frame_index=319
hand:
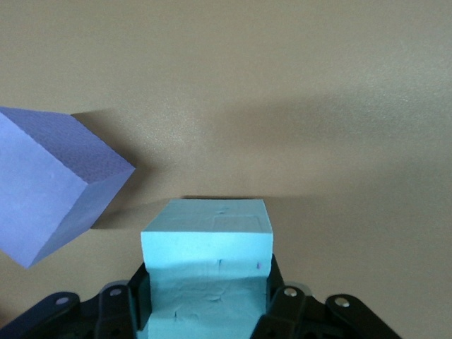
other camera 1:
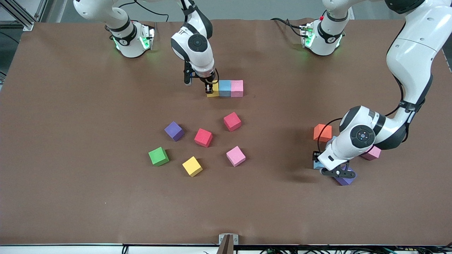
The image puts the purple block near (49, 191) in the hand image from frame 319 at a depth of 0.137 metres.
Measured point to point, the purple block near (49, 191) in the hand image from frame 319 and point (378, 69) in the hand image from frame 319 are 0.203 metres apart.
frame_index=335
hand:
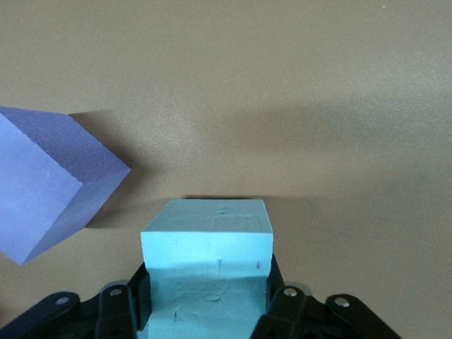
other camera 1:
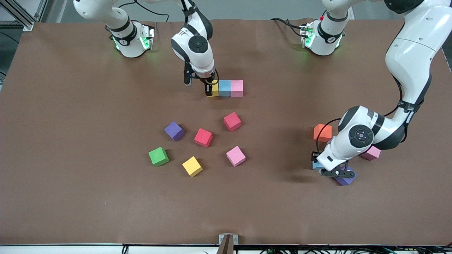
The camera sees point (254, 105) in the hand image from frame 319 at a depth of 0.181 metres.
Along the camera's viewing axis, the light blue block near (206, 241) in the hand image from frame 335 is 0.125 metres out.
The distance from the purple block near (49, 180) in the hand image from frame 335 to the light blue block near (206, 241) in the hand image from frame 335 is 0.087 metres.
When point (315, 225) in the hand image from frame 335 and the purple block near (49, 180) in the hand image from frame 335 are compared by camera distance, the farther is point (315, 225) in the hand image from frame 335.
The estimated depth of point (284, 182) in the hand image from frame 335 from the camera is 0.189 metres.
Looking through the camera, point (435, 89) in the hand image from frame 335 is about 0.175 metres away.
